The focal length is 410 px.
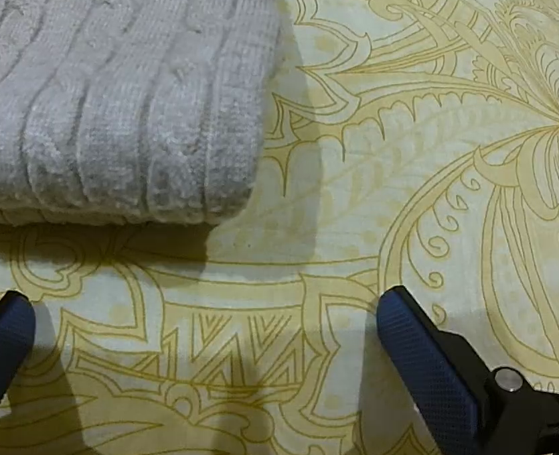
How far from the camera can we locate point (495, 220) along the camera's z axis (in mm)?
135

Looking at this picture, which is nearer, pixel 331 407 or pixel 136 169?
pixel 136 169

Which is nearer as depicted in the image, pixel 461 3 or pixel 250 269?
pixel 250 269

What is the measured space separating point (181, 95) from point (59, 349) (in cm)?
8.1

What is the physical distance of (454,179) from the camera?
0.137 m

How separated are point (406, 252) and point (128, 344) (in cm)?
8.8

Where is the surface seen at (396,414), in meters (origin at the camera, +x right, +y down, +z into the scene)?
(0.037, 0.056, 0.111)

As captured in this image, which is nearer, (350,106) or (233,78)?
(233,78)

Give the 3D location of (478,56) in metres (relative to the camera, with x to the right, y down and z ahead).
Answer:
(0.096, -0.074, 0.163)

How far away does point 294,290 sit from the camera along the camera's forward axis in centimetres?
11.8

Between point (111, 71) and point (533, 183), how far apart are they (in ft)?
0.516

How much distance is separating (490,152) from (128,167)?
132mm

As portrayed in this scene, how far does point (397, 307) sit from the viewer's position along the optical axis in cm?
10.6

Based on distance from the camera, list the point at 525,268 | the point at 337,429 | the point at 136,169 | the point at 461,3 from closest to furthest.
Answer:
the point at 136,169 → the point at 337,429 → the point at 525,268 → the point at 461,3

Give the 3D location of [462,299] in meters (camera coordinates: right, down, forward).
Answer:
(0.060, 0.024, 0.124)

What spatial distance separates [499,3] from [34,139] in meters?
0.239

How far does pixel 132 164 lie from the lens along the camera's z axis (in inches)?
3.31

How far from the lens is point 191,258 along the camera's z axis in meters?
0.118

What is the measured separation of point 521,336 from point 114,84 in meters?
0.148

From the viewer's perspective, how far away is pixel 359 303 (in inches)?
4.71

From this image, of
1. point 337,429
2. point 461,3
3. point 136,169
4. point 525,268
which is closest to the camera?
point 136,169

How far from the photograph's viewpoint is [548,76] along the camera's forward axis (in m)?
0.170

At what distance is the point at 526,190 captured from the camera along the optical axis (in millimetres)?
142
